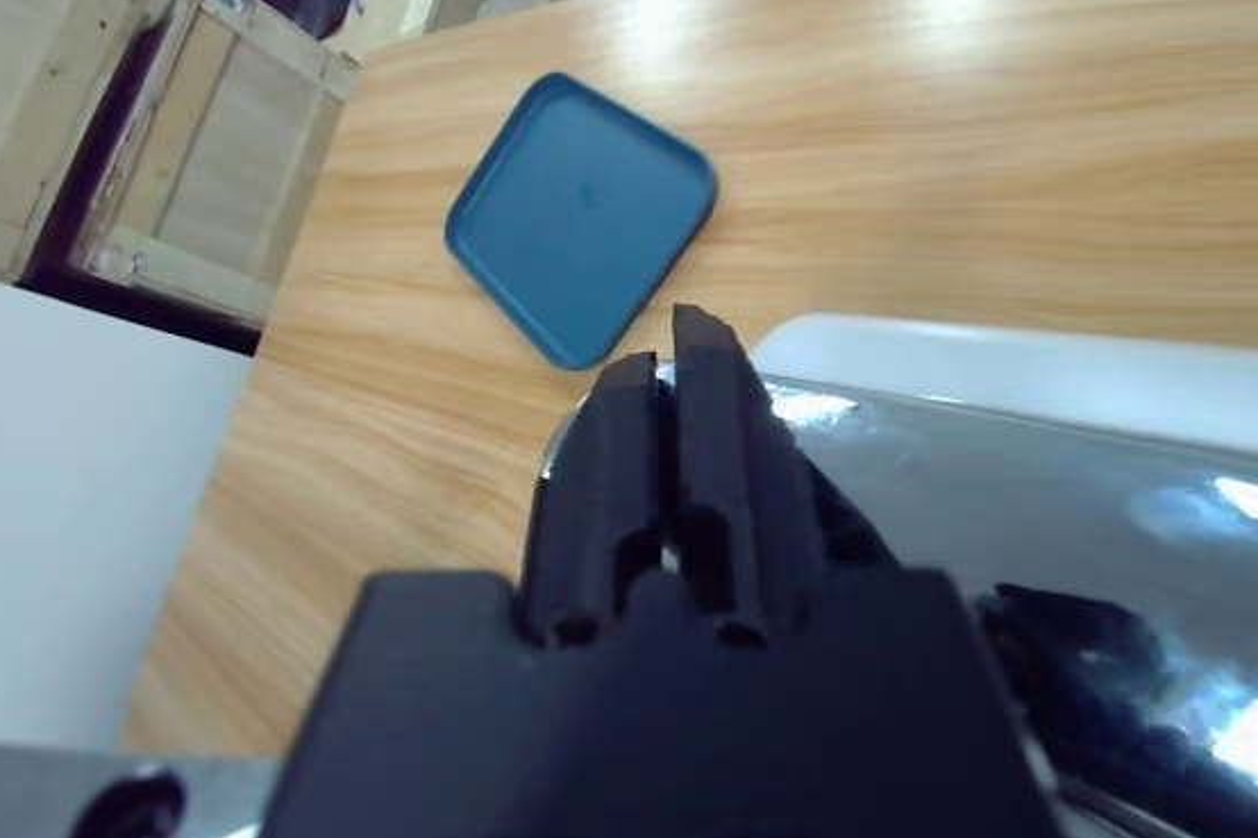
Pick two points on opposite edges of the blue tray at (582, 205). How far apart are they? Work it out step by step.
Real span ≈ 16.7 cm
Edge pixels: (504, 310), (642, 118)
Span in pixels = √((642 - 504)² + (310 - 118)²) = 236 px
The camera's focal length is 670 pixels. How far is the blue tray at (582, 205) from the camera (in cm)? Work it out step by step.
Distance from the camera = focal length × real span / span in pixels = 670 × 16.7 / 236 = 47.4 cm
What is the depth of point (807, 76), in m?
0.408
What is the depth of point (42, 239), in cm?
90.2
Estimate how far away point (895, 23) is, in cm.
38.3
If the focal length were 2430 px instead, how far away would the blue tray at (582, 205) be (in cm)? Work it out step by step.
Distance from the camera = focal length × real span / span in pixels = 2430 × 16.7 / 236 = 172.0 cm
